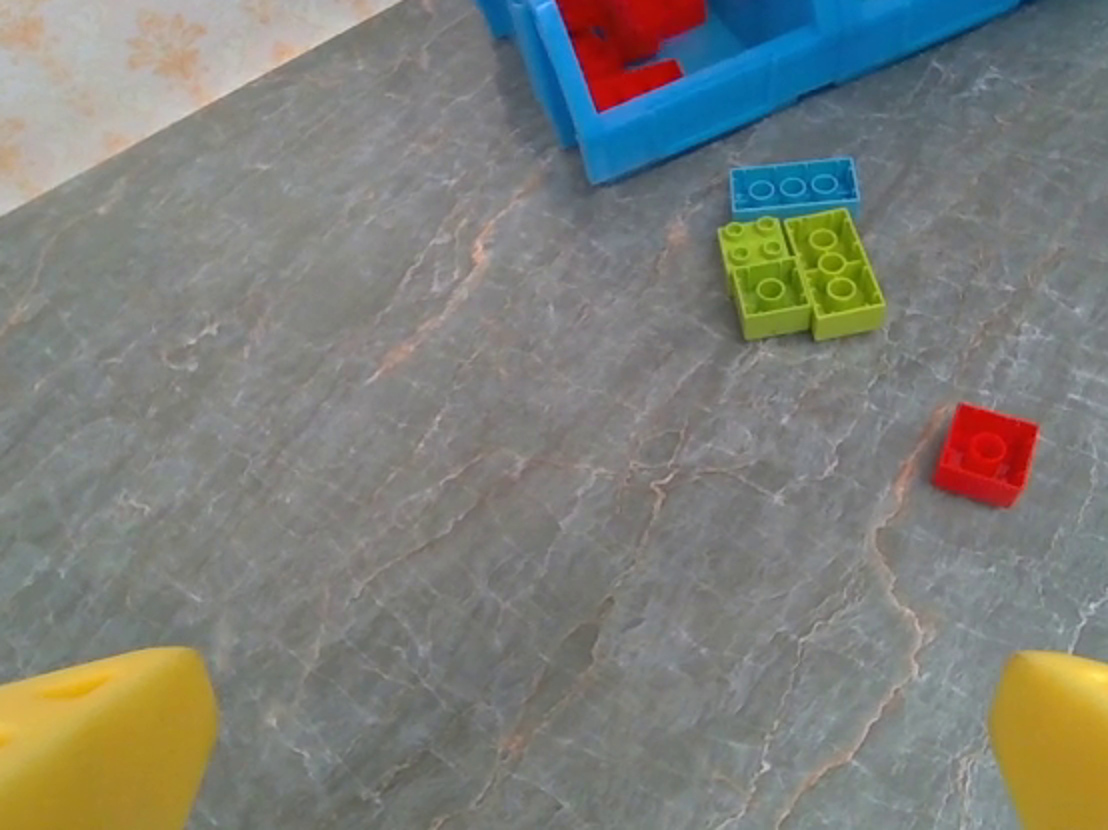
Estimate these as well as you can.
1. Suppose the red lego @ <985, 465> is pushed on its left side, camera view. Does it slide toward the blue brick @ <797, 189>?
no
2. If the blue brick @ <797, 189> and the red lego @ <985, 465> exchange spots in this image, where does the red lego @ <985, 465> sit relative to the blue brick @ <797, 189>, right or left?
left
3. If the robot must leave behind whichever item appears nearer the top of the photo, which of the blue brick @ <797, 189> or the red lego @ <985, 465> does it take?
the red lego
